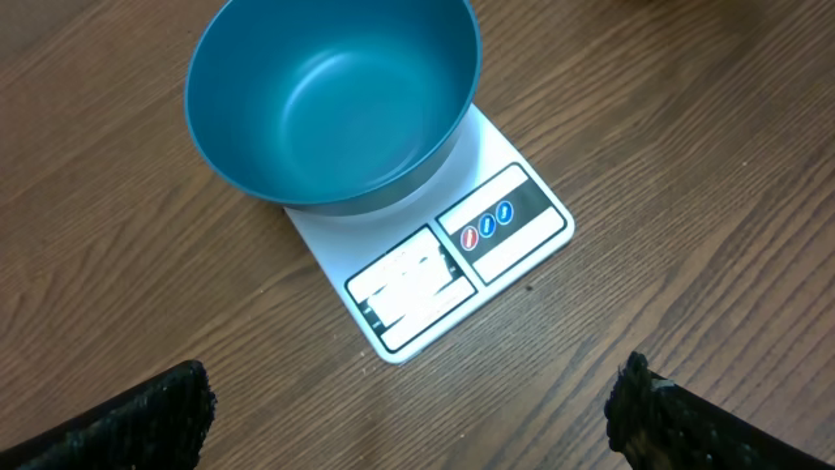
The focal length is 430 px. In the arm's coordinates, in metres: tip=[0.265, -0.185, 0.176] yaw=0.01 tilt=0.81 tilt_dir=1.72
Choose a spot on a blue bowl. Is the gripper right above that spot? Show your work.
Blue bowl: at (332, 82)
Going straight down, the gripper lands at: (455, 388)
Gap right in the image ≈ -0.082 m
Gap up in the image ≈ 0.204 m
Image right, in the arm's axes = (cos(yaw), sin(yaw)) = (cos(0.01), sin(0.01)) = (1.000, 0.010)
Image up, in the arm's axes = (-sin(yaw), cos(yaw)) = (-0.010, 1.000)
Move = gap right × image right + gap up × image up = -0.082 × (1.000, 0.010) + 0.204 × (-0.010, 1.000) = (-0.084, 0.203) m
Goal = tip + move = (0.265, -0.185) + (-0.084, 0.203) = (0.181, 0.018) m
Length of the move = √((-0.084)² + 0.203²) = 0.220 m
Lined up (within 0.02 m)? 0.220 ≥ 0.02, so no
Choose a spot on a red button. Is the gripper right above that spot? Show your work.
Red button: at (471, 234)
Going straight down, the gripper lands at: (455, 388)
Gap right in the image ≈ 0.013 m
Gap up in the image ≈ 0.095 m
Image right, in the arm's axes = (cos(yaw), sin(yaw)) = (cos(0.01), sin(0.01)) = (1.000, 0.010)
Image up, in the arm's axes = (-sin(yaw), cos(yaw)) = (-0.010, 1.000)
Move = gap right × image right + gap up × image up = 0.013 × (1.000, 0.010) + 0.095 × (-0.010, 1.000) = (0.012, 0.095) m
Goal = tip + move = (0.265, -0.185) + (0.012, 0.095) = (0.277, -0.090) m
Length of the move = √(0.012² + 0.095²) = 0.096 m
Lined up (within 0.02 m)? 0.096 ≥ 0.02, so no
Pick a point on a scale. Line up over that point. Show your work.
Scale: at (419, 259)
Going straight down, the gripper lands at: (455, 388)
Gap right in the image ≈ -0.021 m
Gap up in the image ≈ 0.079 m
Image right, in the arm's axes = (cos(yaw), sin(yaw)) = (cos(0.01), sin(0.01)) = (1.000, 0.010)
Image up, in the arm's axes = (-sin(yaw), cos(yaw)) = (-0.010, 1.000)
Move = gap right × image right + gap up × image up = -0.021 × (1.000, 0.010) + 0.079 × (-0.010, 1.000) = (-0.022, 0.079) m
Goal = tip + move = (0.265, -0.185) + (-0.022, 0.079) = (0.243, -0.106) m
Length of the move = √((-0.022)² + 0.079²) = 0.082 m
Lined up before the move (within 0.02 m)? 0.082 ≥ 0.02, so no
